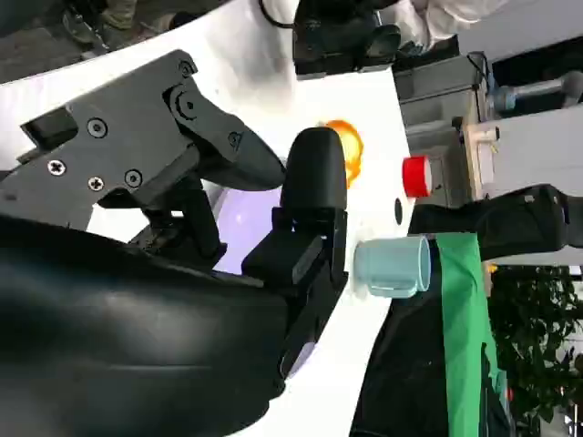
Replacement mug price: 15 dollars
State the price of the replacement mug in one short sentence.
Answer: The replacement mug costs 15 dollars.
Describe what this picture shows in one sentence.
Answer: A black robotic gripper reaches over a white table holding a pale purple dish, an orange item, a light blue mug and a red-and-white object, with green cloth and plants off to the side.
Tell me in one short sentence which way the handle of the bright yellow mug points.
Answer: The mug is light blue, not bright yellow, and its handle points toward the bottom of the picture.
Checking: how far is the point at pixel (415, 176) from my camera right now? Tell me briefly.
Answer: 77.8 cm from the camera.
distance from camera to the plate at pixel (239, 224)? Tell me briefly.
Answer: Around 28.9 cm.
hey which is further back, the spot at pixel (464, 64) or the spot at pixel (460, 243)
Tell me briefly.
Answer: My answer is the spot at pixel (464, 64).
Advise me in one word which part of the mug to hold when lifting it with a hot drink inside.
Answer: Handle
